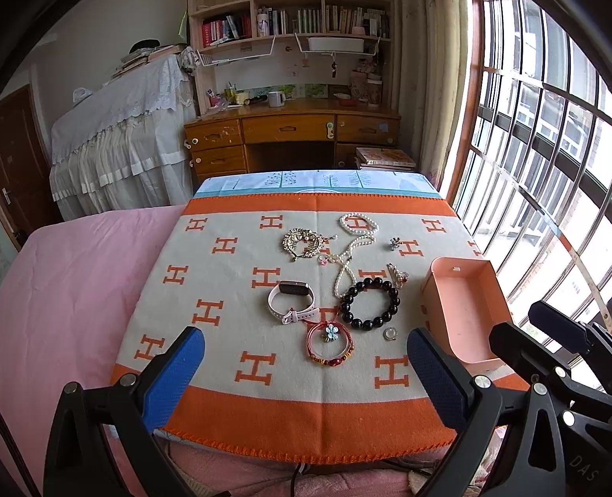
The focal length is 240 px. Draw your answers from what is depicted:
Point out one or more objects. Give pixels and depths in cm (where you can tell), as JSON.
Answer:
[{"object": "small ring", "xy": [390, 333]}, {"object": "red bracelet", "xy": [329, 345]}, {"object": "pearl necklace", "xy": [347, 257]}, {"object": "black bead bracelet", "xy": [370, 305]}, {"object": "pink box", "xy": [497, 309], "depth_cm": 28.5}, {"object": "gold brooch", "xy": [304, 243], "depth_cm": 44.0}]

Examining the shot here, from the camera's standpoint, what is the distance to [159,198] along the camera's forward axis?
1317 mm

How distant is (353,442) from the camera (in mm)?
199

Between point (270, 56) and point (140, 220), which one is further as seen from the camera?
point (270, 56)

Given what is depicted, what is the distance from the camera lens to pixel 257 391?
0.819 feet

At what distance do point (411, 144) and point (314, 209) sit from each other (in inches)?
33.95

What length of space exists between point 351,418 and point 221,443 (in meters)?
0.155

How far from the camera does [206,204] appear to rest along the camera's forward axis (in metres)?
0.558

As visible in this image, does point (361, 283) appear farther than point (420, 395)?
Yes

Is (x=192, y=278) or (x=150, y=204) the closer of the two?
(x=192, y=278)

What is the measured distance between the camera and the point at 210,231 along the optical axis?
0.481 metres

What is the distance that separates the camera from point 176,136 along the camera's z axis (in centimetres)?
117.8

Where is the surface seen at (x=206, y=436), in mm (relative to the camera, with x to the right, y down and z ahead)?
(-118, 220, 201)

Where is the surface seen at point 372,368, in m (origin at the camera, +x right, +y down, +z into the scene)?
(0.084, 0.150, 0.268)

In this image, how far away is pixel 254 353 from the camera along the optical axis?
288mm

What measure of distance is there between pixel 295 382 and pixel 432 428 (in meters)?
0.184

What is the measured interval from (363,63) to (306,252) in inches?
59.35

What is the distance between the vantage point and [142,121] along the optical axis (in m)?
1.037
